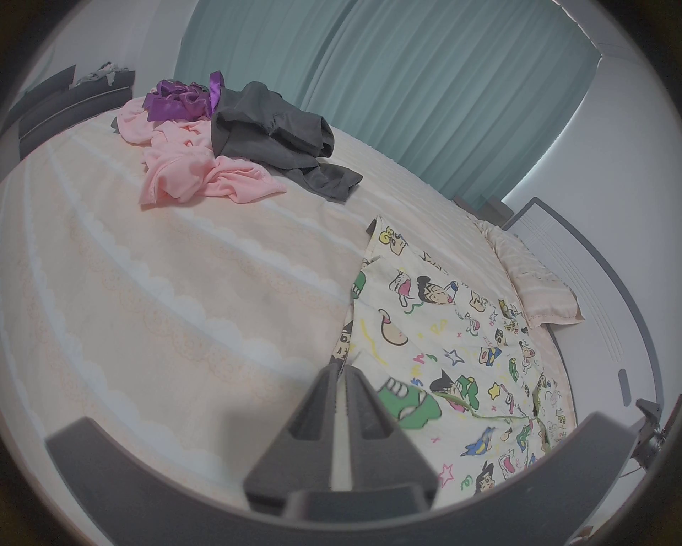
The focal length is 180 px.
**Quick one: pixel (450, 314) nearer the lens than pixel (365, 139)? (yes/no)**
yes

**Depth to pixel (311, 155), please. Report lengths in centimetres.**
30.7

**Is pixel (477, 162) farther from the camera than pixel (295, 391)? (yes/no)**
yes

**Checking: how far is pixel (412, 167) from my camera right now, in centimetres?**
125.2

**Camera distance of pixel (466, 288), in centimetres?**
28.5

